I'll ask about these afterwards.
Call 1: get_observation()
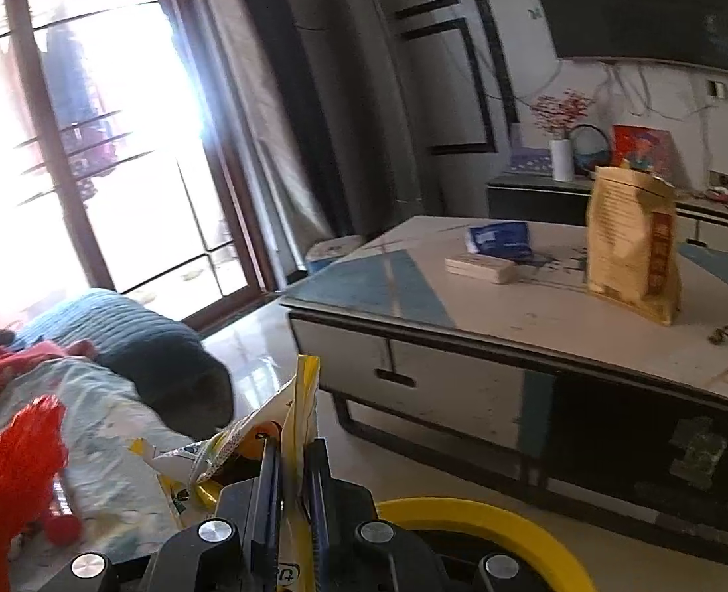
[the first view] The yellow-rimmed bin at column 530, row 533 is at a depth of 24.1 centimeters.
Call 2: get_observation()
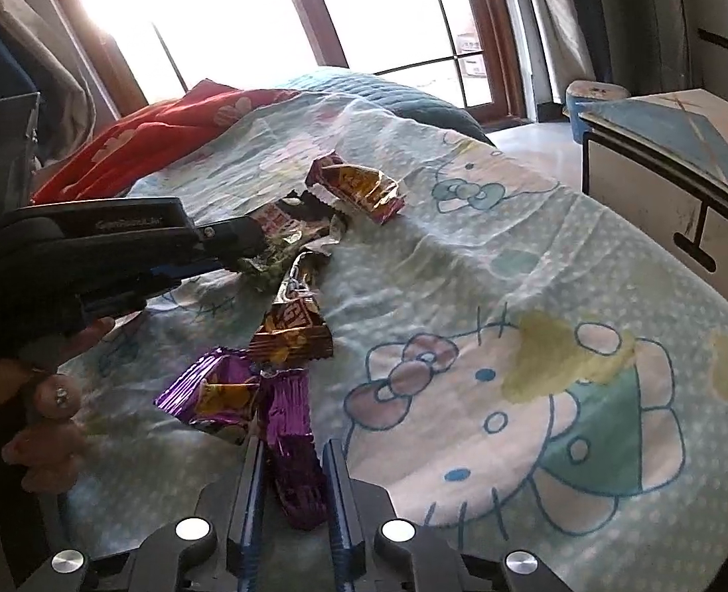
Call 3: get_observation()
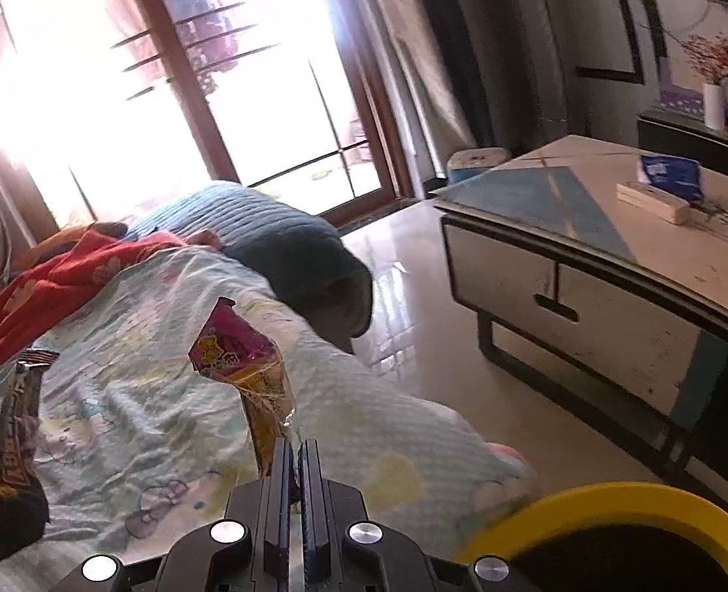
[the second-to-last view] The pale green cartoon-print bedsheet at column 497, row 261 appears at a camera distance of 17.6 centimeters.
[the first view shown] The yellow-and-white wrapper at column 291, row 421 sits 10.8 centimeters from the camera.
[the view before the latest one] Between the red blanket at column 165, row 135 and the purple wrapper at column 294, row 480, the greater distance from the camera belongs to the red blanket.
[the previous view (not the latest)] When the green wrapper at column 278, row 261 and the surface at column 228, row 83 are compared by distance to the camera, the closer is the green wrapper at column 278, row 261.
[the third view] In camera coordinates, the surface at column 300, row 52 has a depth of 165.0 centimeters.
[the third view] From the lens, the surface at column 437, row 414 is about 23.1 centimeters away.
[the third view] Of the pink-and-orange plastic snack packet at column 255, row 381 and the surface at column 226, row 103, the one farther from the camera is the surface at column 226, row 103.
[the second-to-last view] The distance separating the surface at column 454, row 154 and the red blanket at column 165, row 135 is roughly 36.0 centimeters.
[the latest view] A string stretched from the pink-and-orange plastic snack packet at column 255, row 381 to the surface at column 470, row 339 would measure 105.6 centimeters.
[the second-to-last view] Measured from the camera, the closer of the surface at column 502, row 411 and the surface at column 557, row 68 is the surface at column 502, row 411.
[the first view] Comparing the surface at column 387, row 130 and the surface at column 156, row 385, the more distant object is the surface at column 387, row 130.
